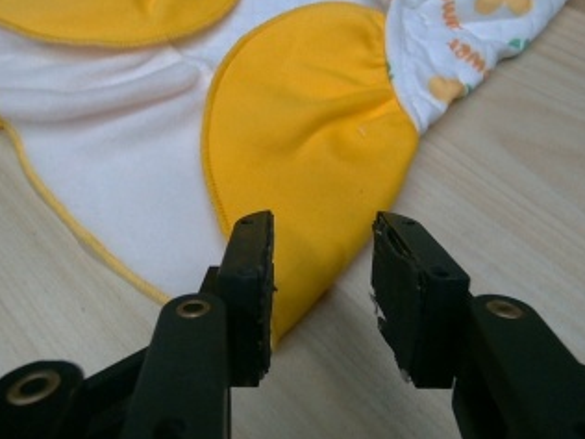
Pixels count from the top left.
What distance separates the spot at pixel (328, 345) from the camera? [inches] No need to be exact. Number only.
5

Say whether the spot at pixel (130, 304) is located less than 8.8 inches from the camera that shot this.
Yes.

Give me the depth of the spot at pixel (189, 354). [inches] No need to be exact. Number only.
2

Depth reading at the spot at pixel (197, 312)? [inches] No need to be exact. Number only.
3

what depth is the spot at pixel (24, 32) at
[inches] No need to be exact. Number only.
7

Report the point-to-point distance between the spot at pixel (354, 254) and the spot at pixel (24, 32). [inches] No need to be exact. Number only.
7

How distant is the spot at pixel (328, 345) from the spot at pixel (189, 354)? [inches] No need to be exact. Number only.
3

is the spot at pixel (354, 254) further away than 3 inches from cam
Yes.

